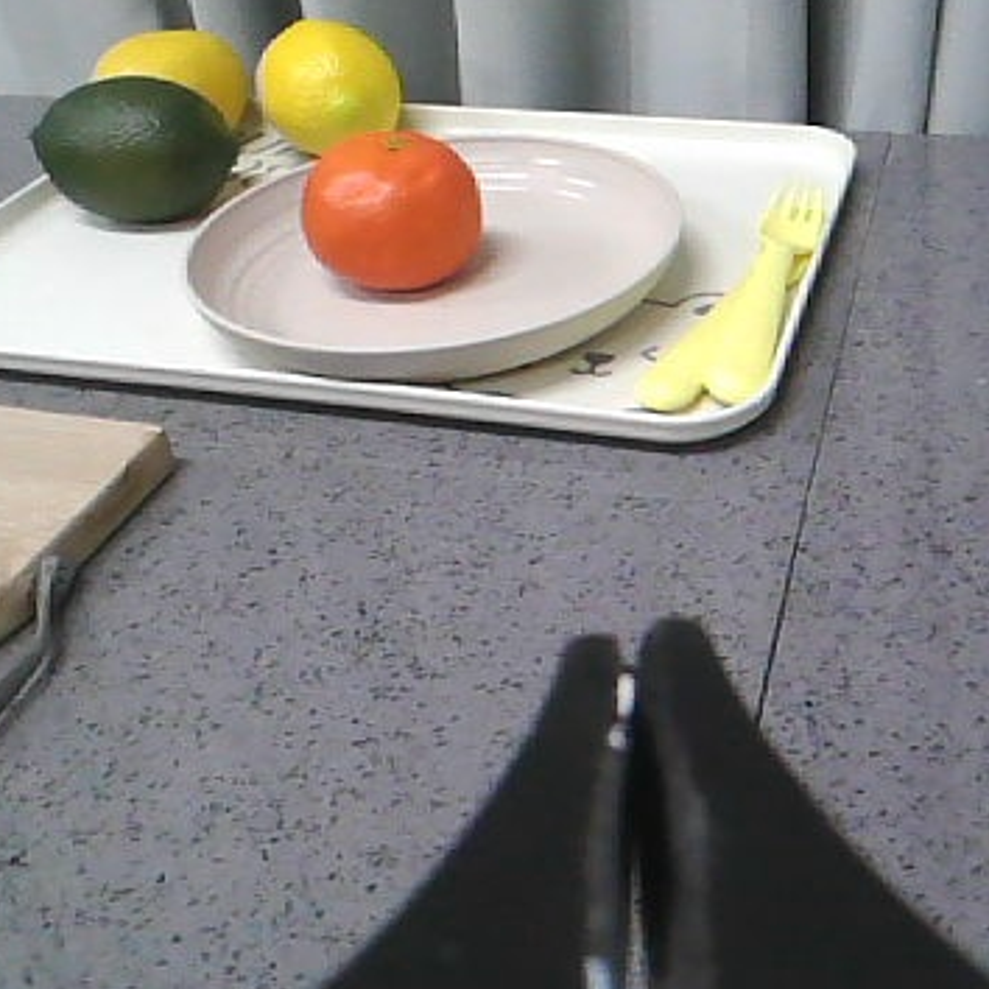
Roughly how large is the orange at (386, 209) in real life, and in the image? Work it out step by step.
Actual size: about 6.9 cm
Edges: (303, 209), (481, 209)
Size in the image = 481 - 303 = 178 px
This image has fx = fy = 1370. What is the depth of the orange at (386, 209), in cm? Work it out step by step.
Depth = focal length * actual size / size in the image = 1370 * 6.9 / 178 = 53.1 cm
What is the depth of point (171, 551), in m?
0.425
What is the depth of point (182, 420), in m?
0.492
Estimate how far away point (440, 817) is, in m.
0.328
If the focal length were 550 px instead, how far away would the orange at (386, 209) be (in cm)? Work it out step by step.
Depth = focal length * actual size / size in the image = 550 * 6.9 / 178 = 21.3 cm
